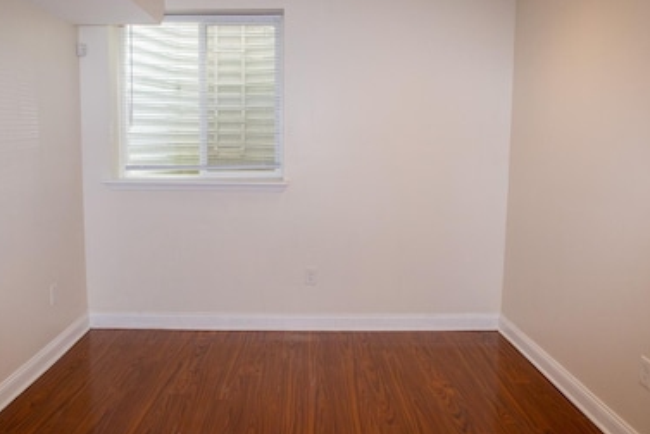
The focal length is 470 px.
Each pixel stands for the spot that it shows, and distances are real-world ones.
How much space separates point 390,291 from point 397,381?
2.63 feet

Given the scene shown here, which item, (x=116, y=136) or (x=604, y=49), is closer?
(x=604, y=49)

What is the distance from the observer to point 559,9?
8.65ft

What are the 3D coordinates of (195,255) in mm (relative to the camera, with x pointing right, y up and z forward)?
(-929, -273, 3287)

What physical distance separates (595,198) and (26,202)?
2997 mm

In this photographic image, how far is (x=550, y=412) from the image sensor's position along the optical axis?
242 centimetres

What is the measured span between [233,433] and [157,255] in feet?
5.03

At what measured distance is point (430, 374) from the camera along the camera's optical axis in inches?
109

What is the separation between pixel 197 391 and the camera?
99.3 inches

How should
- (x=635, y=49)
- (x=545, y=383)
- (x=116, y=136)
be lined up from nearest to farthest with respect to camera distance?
(x=635, y=49) < (x=545, y=383) < (x=116, y=136)

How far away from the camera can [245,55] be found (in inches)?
127

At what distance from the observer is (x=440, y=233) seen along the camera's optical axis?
3.34 meters

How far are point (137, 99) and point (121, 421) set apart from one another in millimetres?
2104

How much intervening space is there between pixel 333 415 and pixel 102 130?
236 centimetres

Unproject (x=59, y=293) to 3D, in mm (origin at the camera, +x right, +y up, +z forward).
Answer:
(-1699, -486, 2916)

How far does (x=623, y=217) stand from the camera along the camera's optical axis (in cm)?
215

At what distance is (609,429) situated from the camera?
222 centimetres

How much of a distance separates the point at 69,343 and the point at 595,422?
10.1ft

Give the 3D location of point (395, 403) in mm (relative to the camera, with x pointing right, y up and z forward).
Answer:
(359, -965, 2460)

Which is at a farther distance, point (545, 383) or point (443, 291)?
point (443, 291)

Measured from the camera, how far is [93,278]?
329cm

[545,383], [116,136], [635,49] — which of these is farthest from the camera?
[116,136]

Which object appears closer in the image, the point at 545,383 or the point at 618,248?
the point at 618,248
